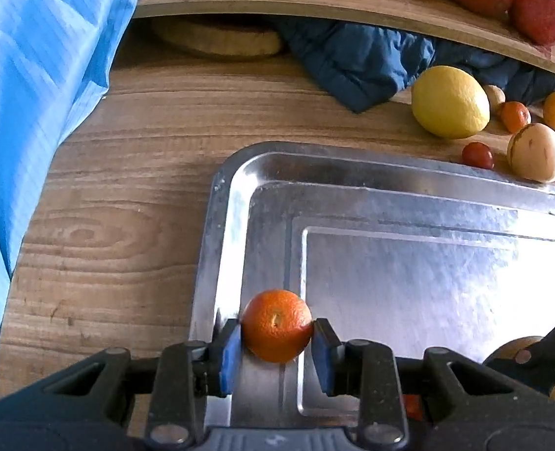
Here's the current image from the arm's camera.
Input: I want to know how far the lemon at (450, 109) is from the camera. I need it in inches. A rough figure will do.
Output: 9 in
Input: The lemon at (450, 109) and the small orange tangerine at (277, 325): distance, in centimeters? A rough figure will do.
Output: 19 cm
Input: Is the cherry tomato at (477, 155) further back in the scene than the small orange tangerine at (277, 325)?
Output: yes
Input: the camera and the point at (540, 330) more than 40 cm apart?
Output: no
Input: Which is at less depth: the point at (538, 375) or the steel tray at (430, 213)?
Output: the point at (538, 375)
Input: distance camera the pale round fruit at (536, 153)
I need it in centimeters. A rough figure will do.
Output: 21 cm
